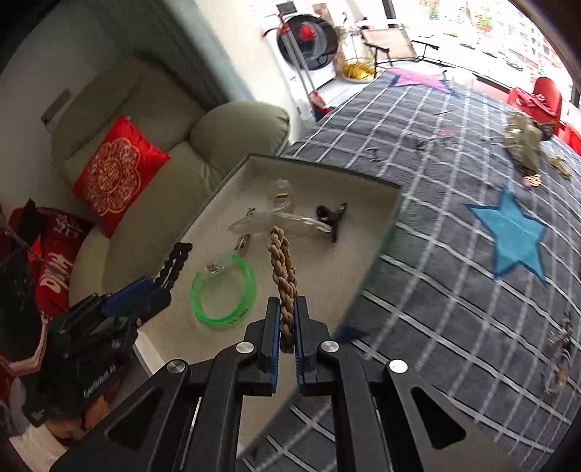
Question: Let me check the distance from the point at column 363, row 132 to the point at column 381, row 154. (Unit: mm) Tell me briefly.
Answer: About 56mm, straight-line.

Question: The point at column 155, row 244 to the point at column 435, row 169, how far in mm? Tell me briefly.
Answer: roughly 595mm

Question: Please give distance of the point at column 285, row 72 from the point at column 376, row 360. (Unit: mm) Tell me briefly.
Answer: I'd say 1300mm.

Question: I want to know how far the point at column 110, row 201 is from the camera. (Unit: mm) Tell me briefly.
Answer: The camera is 646mm from the point at column 110, row 201.

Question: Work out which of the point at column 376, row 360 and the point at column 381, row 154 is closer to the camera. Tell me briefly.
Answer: Should be the point at column 376, row 360.

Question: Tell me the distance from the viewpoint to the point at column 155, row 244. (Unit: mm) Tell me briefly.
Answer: Roughly 507mm from the viewpoint.

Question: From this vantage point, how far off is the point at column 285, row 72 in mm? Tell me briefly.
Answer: It's about 934mm away.

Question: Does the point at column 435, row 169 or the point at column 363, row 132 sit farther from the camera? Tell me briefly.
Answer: My answer is the point at column 363, row 132.

